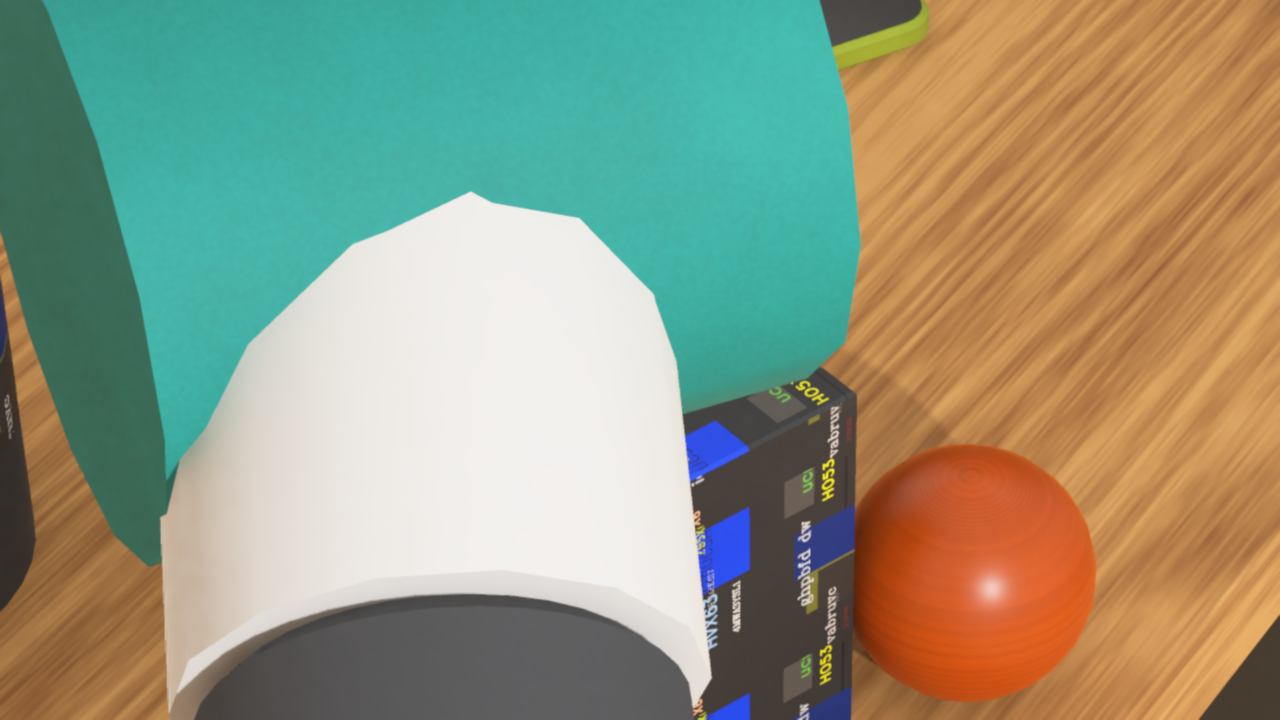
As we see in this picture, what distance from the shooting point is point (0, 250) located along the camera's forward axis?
1.11m

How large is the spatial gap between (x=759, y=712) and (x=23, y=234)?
45.0 centimetres

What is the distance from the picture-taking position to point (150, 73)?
466 millimetres

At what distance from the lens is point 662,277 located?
19.10 inches

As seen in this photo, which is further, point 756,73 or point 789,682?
point 789,682

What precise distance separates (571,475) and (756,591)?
0.47 meters

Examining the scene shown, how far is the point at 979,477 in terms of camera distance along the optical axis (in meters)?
0.95

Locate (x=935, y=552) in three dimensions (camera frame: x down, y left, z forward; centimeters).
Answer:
(4.1, -6.3, 94.2)

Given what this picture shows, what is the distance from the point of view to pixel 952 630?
94.3cm

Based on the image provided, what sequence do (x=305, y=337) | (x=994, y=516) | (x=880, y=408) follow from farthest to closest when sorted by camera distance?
(x=880, y=408), (x=994, y=516), (x=305, y=337)

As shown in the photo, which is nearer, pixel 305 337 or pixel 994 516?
pixel 305 337

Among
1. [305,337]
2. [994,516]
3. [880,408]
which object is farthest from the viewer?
[880,408]

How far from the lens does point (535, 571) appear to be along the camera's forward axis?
0.45 m

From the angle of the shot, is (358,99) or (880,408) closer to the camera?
(358,99)

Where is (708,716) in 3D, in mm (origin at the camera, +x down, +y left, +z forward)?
(76, -15, 937)

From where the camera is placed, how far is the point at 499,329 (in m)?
0.47

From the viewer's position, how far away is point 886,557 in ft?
3.11

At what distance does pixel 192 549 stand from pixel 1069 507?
1.678 feet

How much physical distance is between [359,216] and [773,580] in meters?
0.47

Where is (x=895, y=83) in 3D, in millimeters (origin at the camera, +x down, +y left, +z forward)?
(-73, -68, 1160)

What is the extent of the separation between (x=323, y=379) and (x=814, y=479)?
461mm

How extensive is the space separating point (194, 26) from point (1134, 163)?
68.4cm

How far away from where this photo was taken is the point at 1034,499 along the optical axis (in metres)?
0.95
